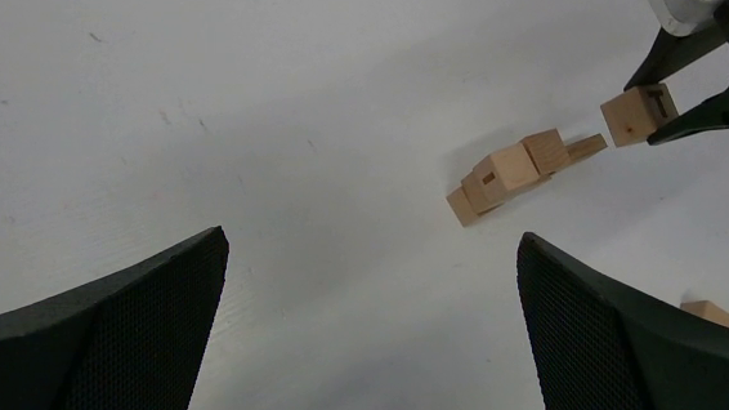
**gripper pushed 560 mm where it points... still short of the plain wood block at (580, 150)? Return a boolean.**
False

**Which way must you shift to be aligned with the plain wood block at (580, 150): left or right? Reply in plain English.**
In this image, the plain wood block at (580, 150) sits on the gripper's right.

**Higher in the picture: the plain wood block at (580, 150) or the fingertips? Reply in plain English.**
The plain wood block at (580, 150) is higher in the picture.

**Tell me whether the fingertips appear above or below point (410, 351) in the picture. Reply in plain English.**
In the picture, the fingertips are above point (410, 351).

